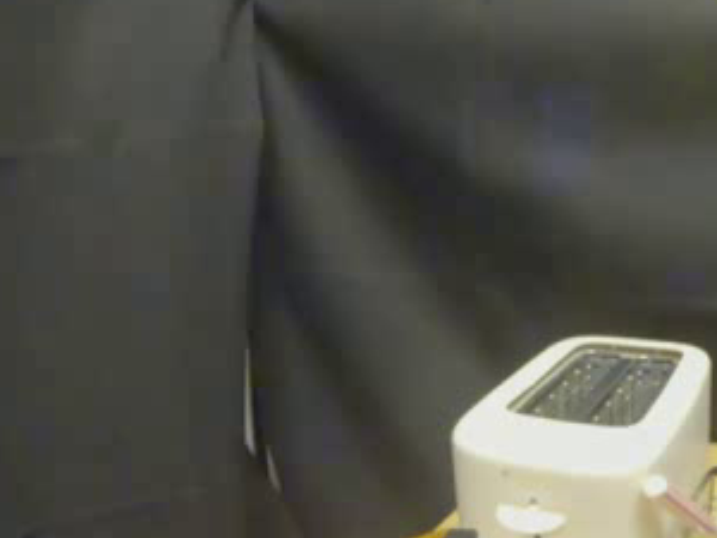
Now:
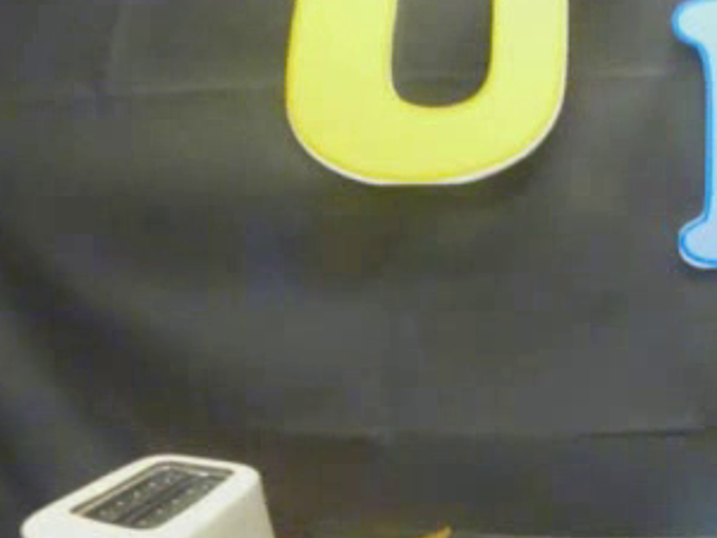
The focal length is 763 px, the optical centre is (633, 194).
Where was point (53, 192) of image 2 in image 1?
[423, 49]
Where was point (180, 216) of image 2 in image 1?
[592, 71]
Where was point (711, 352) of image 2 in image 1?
out of view
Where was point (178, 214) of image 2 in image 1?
[589, 68]
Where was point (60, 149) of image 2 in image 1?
[432, 2]
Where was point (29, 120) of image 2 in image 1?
out of view
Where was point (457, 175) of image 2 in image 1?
out of view
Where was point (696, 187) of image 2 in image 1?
out of view
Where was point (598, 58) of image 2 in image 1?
out of view
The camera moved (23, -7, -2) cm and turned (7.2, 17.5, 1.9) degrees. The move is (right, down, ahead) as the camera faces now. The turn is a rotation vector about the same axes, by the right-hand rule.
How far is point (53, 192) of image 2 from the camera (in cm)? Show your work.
In image 1: (423, 49)
Lens distortion: too large to triangulate
Depth ~ 72.4 cm
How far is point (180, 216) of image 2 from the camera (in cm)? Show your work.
In image 1: (592, 71)
Lens distortion: too large to triangulate
Depth ~ 74.6 cm
